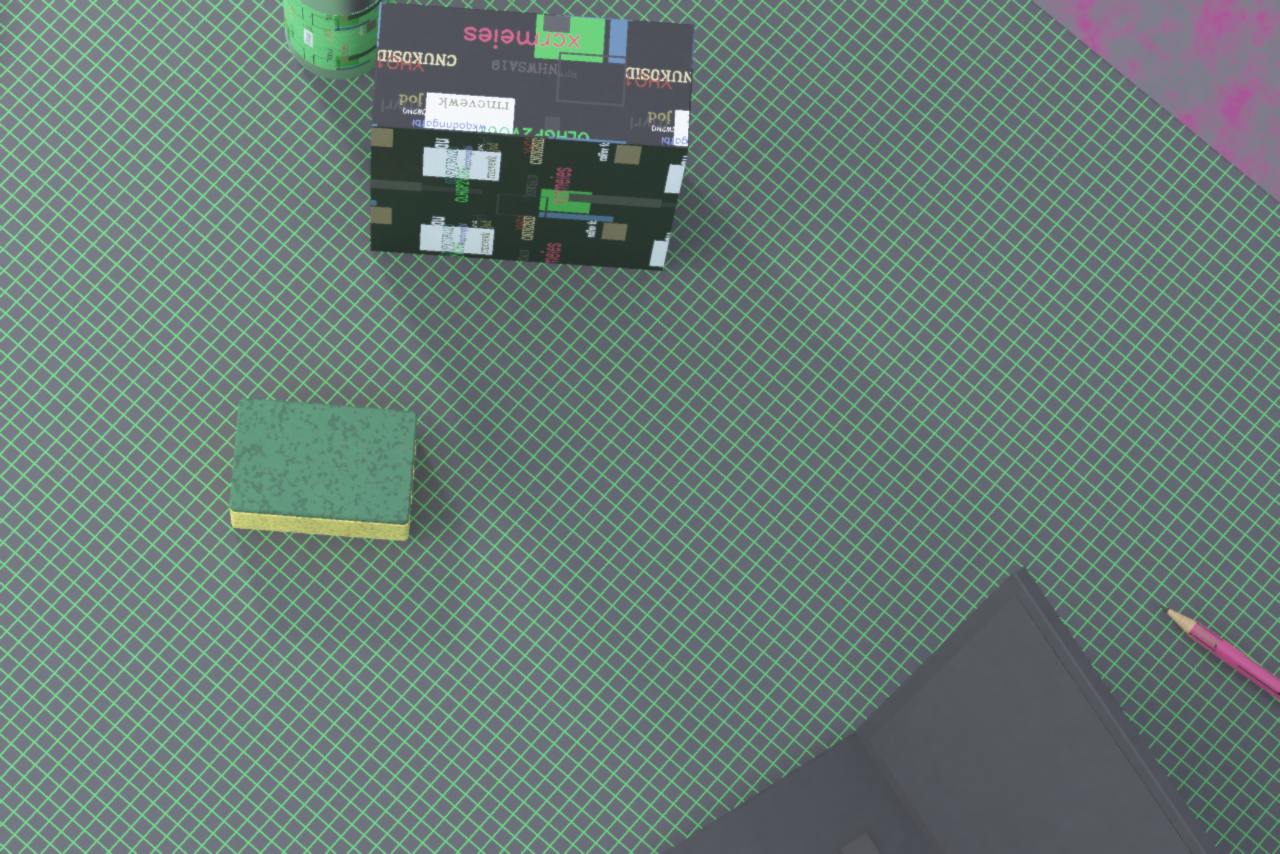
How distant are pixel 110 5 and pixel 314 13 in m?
0.151

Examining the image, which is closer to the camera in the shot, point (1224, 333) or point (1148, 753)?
point (1148, 753)

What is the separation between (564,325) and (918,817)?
1.070ft

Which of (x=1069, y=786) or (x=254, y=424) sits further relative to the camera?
(x=254, y=424)

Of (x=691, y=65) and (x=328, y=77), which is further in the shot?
(x=328, y=77)

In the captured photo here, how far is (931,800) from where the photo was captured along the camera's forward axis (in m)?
2.261

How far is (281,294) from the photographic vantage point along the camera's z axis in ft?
7.723

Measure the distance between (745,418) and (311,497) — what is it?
0.789 ft

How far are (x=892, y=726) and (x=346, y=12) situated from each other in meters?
0.467

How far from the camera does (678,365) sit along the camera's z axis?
2.357 meters

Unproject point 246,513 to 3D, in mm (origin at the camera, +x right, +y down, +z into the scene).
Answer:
(-205, 45, 2286)

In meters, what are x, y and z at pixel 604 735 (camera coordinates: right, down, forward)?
(-0.019, 0.161, 2.300)

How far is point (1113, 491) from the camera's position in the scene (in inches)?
92.61

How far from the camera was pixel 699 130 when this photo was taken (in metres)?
2.393

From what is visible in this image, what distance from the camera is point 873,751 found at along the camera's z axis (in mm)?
2289

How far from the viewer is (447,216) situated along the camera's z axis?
2299 millimetres

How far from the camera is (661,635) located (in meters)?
2.316
